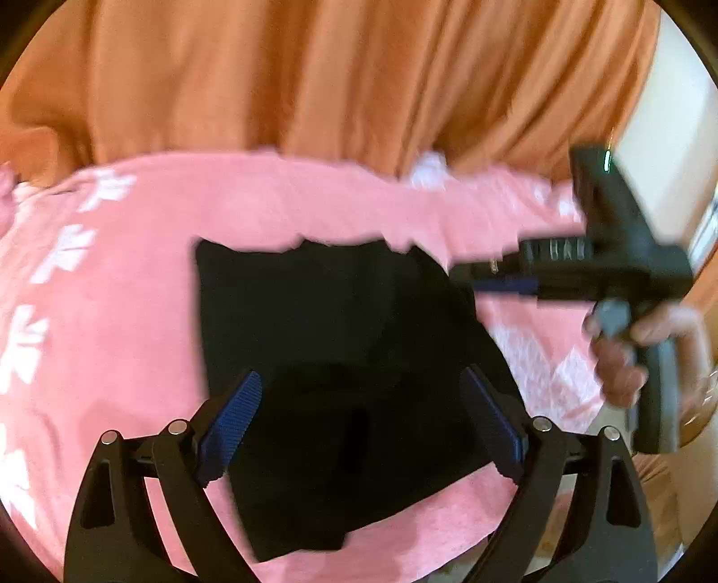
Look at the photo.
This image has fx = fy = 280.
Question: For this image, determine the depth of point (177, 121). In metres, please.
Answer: 0.321m.

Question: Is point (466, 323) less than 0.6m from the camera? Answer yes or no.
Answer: Yes.

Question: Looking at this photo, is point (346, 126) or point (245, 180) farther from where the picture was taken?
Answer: Point (346, 126).

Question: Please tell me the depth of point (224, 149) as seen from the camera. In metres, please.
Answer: 0.393m.

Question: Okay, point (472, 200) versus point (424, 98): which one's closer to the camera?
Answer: Point (424, 98).

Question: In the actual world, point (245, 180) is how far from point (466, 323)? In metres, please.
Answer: 0.352m.

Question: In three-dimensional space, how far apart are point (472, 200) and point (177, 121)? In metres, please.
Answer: 0.574m.

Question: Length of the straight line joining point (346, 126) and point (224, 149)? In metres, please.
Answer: 0.218m.

